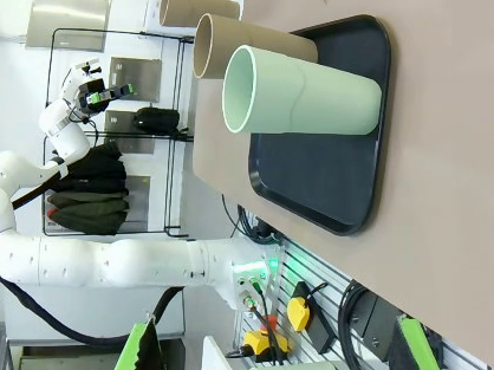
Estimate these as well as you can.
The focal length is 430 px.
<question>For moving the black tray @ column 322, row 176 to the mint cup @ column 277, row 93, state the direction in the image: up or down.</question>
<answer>up</answer>
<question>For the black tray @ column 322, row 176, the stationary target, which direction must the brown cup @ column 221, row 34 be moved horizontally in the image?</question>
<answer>right</answer>
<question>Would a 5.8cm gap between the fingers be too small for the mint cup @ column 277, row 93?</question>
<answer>yep</answer>
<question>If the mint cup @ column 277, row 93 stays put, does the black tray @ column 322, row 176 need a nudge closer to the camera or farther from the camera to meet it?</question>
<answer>closer</answer>
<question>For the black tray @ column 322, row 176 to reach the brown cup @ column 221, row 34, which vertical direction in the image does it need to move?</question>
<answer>up</answer>
